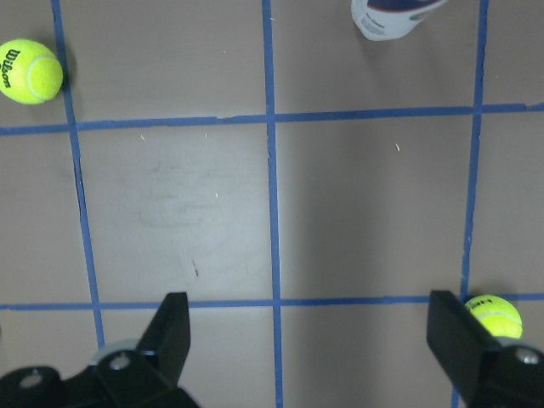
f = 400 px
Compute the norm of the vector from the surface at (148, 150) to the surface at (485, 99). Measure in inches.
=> My estimate is 15.7 inches.
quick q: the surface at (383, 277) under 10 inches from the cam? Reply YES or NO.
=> NO.
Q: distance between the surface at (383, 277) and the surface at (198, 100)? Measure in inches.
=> It comes to 12.3 inches.
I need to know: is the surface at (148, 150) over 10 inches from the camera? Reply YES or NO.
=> YES.
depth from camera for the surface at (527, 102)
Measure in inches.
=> Depth: 17.9 inches.
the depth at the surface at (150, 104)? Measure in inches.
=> 18.4 inches, roughly.
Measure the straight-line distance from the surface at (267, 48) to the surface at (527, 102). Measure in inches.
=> It's about 12.0 inches.
